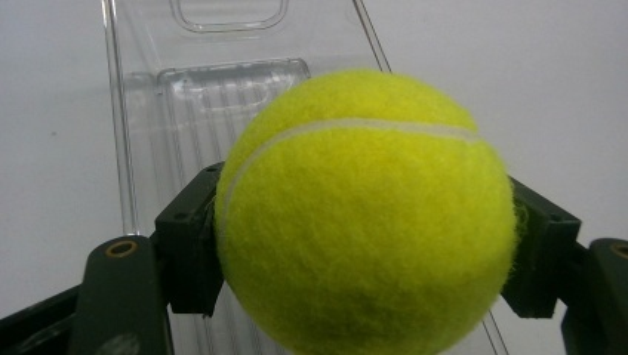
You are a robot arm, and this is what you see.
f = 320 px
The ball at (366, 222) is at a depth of 0.042 metres.
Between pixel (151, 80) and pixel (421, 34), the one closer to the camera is pixel (151, 80).
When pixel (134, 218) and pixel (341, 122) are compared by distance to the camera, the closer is pixel (341, 122).
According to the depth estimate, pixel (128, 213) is 0.170 metres from the camera.
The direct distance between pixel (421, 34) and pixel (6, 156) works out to 0.281 metres.
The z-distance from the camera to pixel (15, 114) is 0.178 metres.
